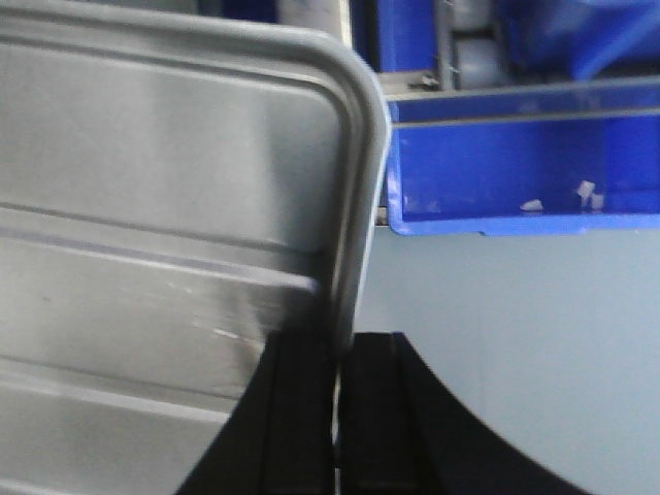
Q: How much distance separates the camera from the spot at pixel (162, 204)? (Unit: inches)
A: Around 4.9 inches.
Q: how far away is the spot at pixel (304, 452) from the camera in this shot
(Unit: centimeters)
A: The depth is 7.3 centimeters.
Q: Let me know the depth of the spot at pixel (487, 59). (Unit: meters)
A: Approximately 0.287 meters.
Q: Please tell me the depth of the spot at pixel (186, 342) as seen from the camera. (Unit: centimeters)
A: Its depth is about 13.5 centimeters.
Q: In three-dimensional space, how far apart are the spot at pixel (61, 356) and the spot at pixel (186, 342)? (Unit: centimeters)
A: Somewhere around 3.6 centimeters.
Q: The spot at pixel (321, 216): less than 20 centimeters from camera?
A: yes
